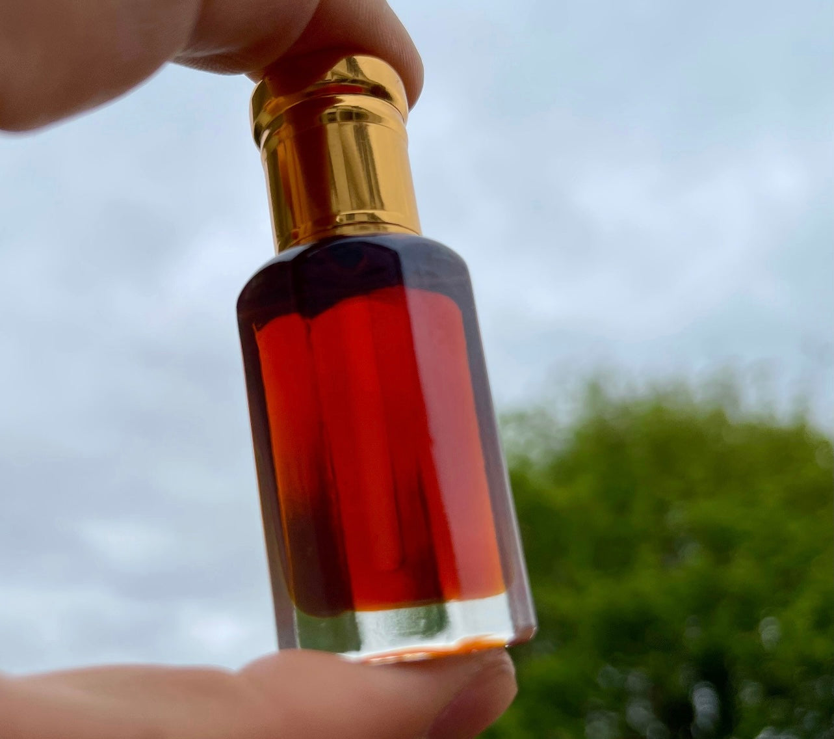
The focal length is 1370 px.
Input: how long the perfume bottle seen at (x=371, y=390) in real life
Report lengths in millimeters. Digits only.
Output: 60
Input: The perfume bottle seen at (x=371, y=390) width, in millimeters? Digits only.
Output: 23
Input: Check whether the width of the gold metal cap seen at (x=335, y=149) is under 30 mm.
Output: yes
Input: Quick check: how far is the gold metal cap seen at (x=335, y=149) from the perfume bottle seen at (x=371, y=390), in millimeters? Digits only.
Output: 27
